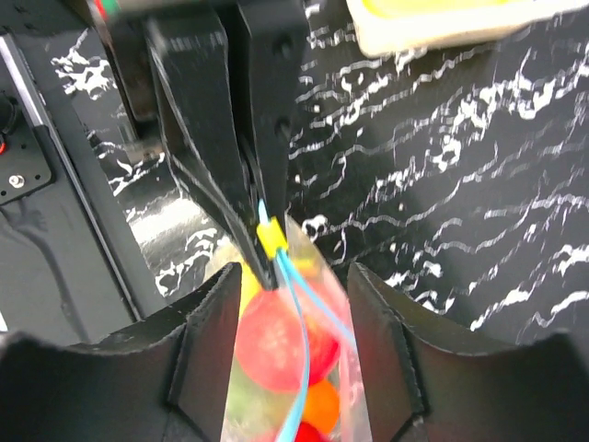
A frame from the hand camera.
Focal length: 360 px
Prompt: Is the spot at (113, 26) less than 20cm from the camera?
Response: yes

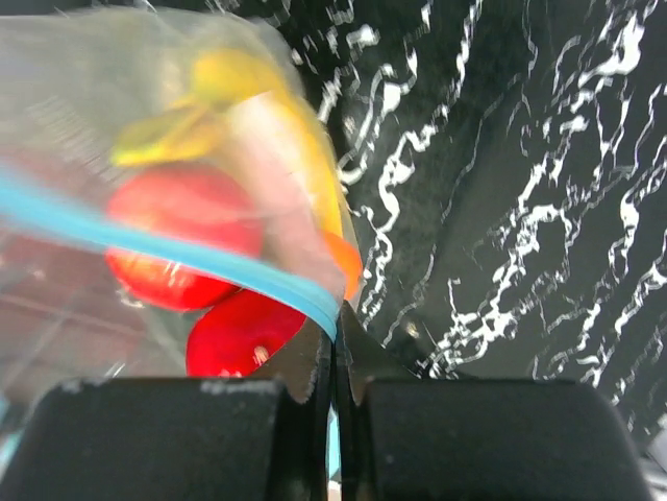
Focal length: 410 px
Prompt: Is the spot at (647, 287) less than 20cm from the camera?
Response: no

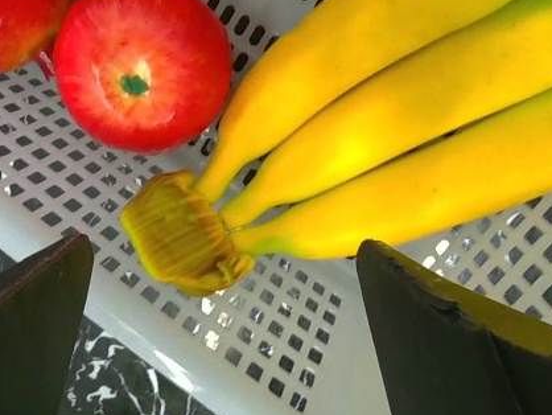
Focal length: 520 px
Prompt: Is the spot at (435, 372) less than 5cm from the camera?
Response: no

